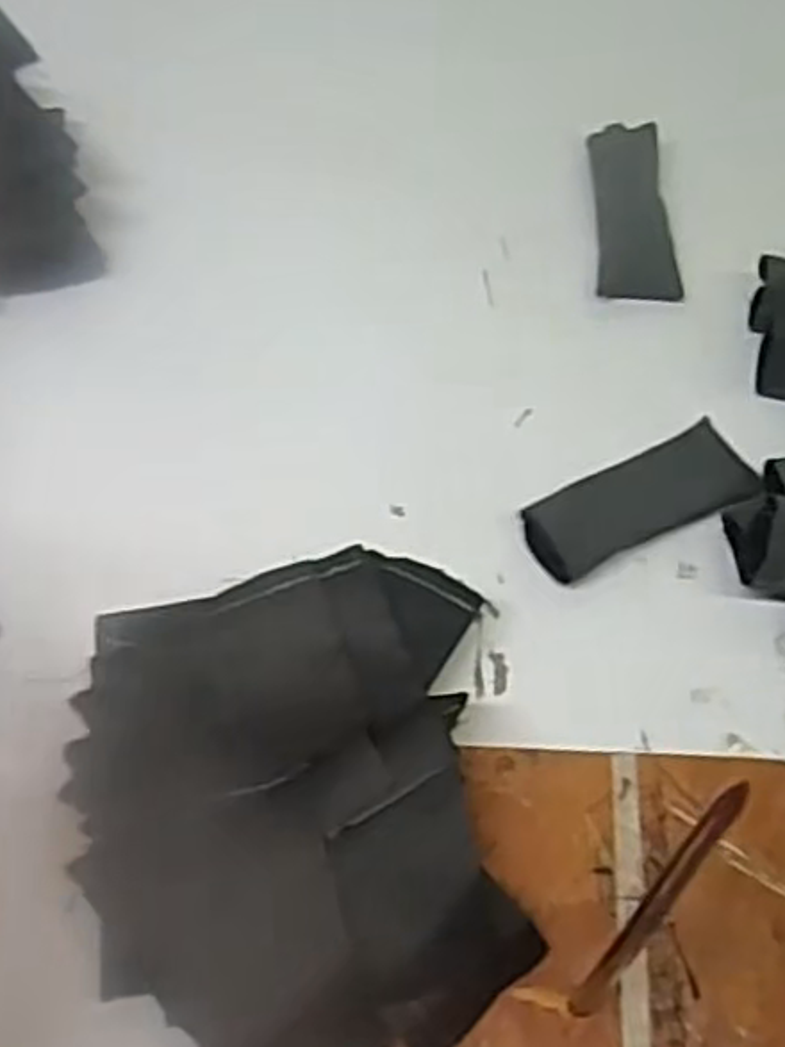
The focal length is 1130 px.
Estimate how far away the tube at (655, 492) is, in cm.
48.3
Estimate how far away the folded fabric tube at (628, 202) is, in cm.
56.9
